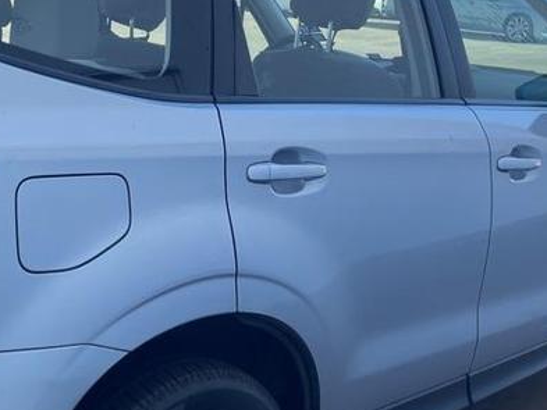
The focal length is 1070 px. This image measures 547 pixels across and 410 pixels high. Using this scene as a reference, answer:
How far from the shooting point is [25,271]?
1903 mm

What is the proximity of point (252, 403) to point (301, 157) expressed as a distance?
0.57 metres

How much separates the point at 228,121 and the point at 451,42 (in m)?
1.06

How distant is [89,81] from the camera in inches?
83.6

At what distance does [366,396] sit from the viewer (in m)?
2.88

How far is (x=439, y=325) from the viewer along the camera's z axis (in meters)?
3.06

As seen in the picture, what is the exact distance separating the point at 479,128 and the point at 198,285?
1.22m

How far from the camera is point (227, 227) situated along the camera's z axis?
2283mm

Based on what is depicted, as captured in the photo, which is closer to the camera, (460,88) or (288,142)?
(288,142)

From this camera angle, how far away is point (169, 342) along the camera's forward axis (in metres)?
2.27

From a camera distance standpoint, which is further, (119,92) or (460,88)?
(460,88)

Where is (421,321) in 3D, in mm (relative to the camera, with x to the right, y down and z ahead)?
(405, 323, 2978)

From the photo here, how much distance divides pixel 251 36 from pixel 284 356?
2.58 ft

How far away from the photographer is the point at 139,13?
96.3 inches

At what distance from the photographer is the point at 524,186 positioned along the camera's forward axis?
129 inches

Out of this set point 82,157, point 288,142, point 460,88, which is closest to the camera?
point 82,157

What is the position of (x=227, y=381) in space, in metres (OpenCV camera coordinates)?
(-0.10, 0.39, 2.34)

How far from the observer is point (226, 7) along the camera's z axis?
248cm

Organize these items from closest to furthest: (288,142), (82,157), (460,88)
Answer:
(82,157)
(288,142)
(460,88)

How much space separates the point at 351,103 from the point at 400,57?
0.43m

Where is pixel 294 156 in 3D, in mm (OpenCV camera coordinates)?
(47, -112, 2470)

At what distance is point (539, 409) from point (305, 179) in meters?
2.23

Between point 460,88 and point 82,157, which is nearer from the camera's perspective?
point 82,157
